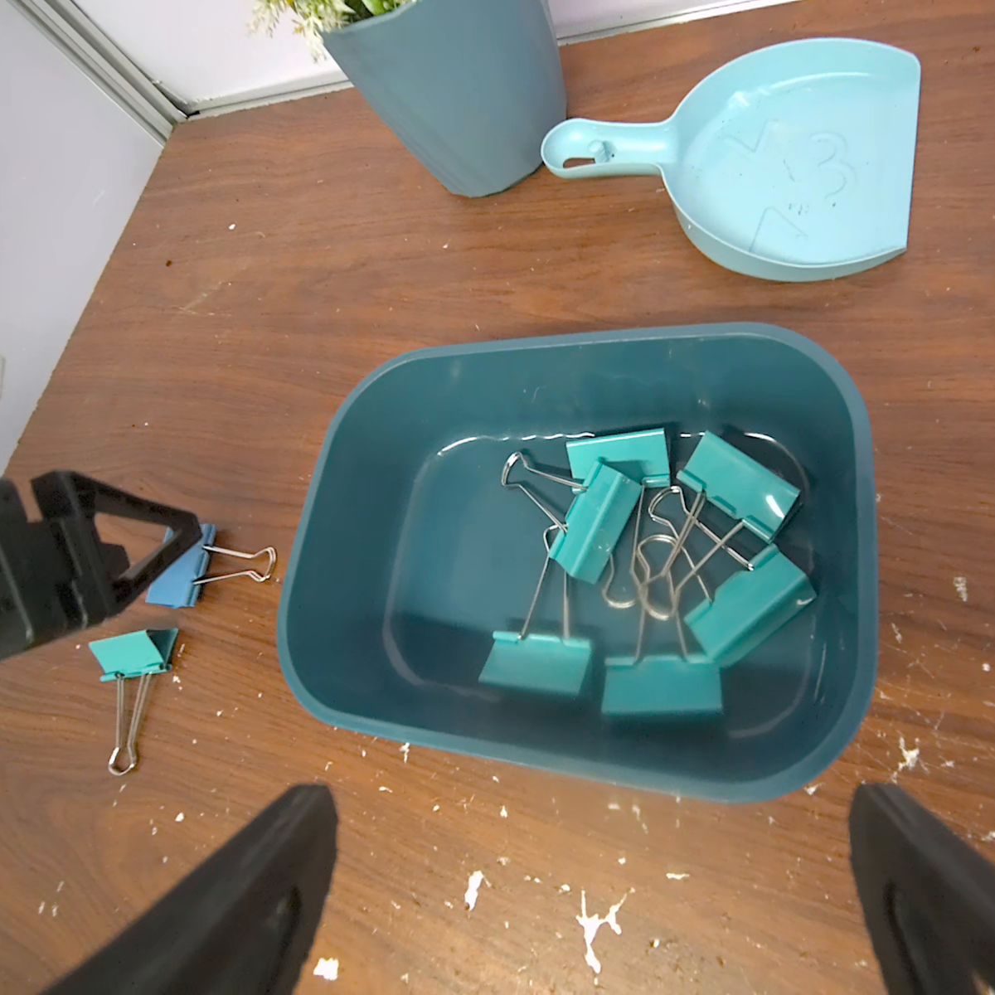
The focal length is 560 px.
Right now, the dark teal storage box at column 306, row 603 is 208 mm from the gripper tips.
